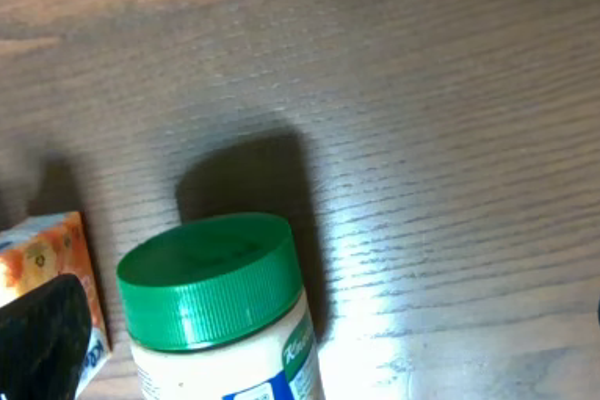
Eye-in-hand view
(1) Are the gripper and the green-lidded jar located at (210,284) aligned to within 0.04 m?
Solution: No
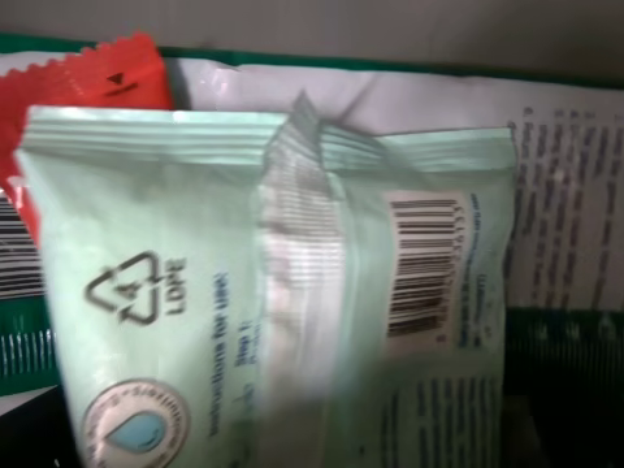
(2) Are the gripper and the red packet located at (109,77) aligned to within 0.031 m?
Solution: No
